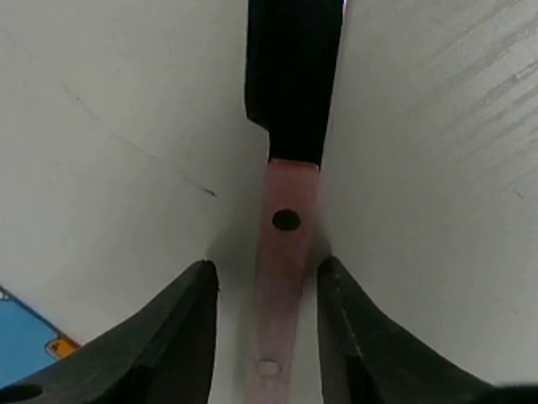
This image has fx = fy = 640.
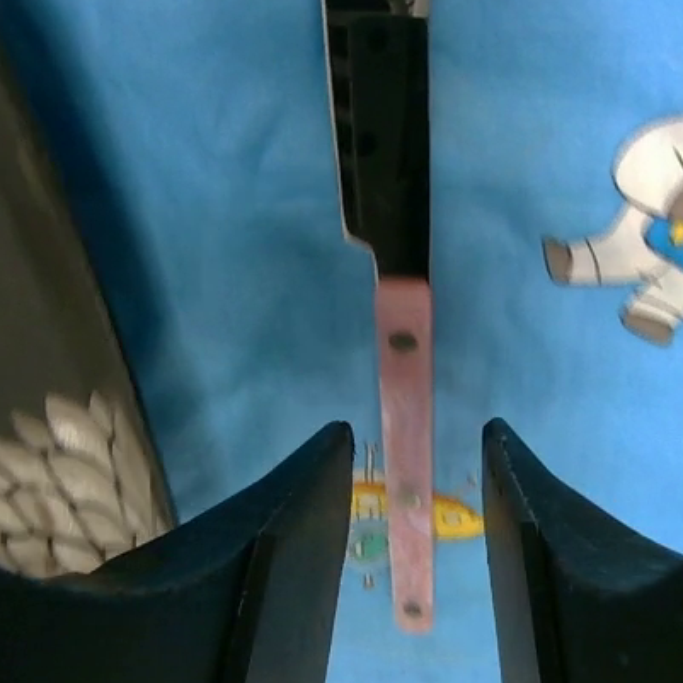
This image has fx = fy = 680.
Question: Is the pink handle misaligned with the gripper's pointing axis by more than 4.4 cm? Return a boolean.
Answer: false

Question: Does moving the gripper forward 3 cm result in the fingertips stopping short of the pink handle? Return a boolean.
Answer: false

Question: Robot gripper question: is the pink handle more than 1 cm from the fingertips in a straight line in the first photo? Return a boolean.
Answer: true

